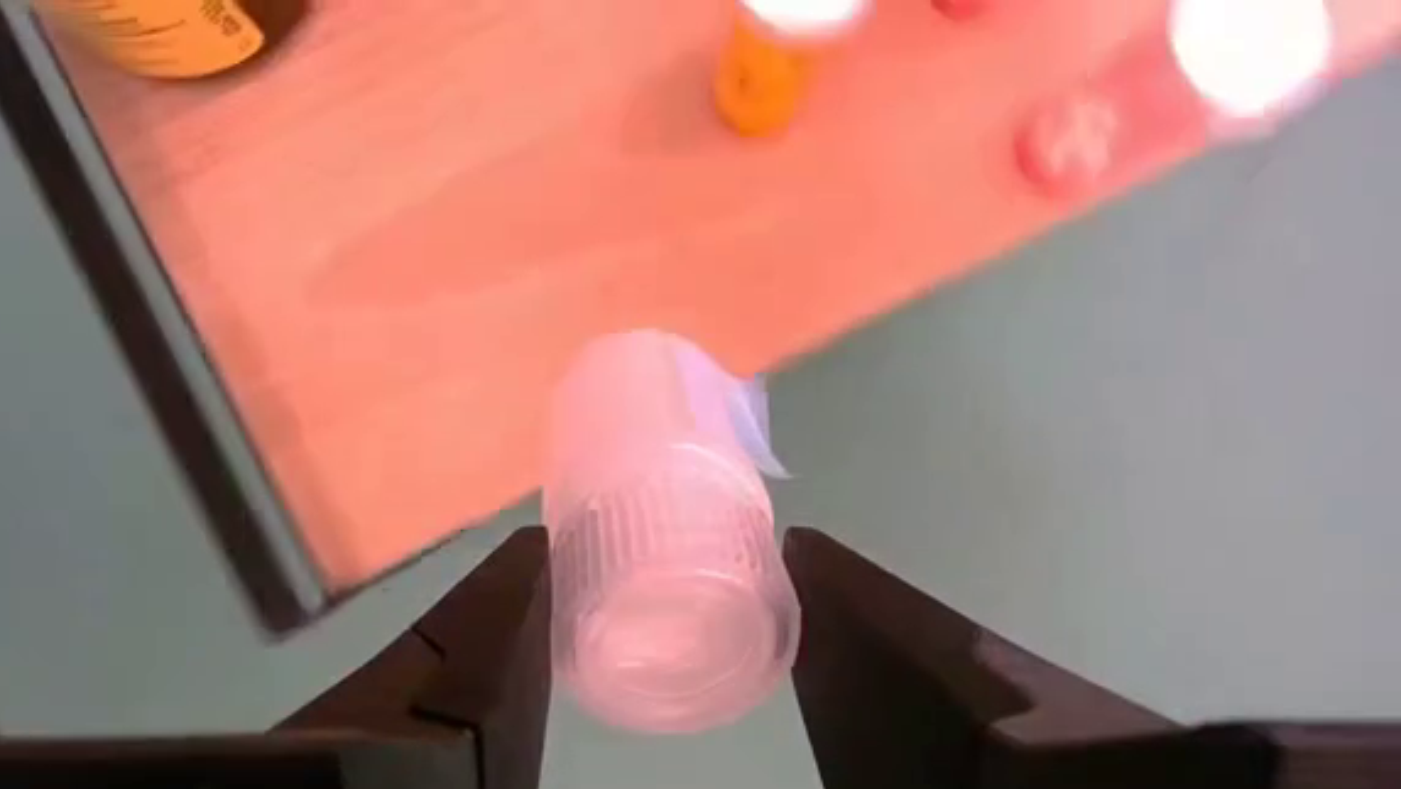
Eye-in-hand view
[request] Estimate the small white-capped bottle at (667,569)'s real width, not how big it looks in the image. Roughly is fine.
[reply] about 3 centimeters
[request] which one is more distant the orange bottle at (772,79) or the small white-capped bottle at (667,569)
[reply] the orange bottle
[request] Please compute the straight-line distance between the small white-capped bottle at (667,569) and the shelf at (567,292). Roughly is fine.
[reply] about 13 centimeters
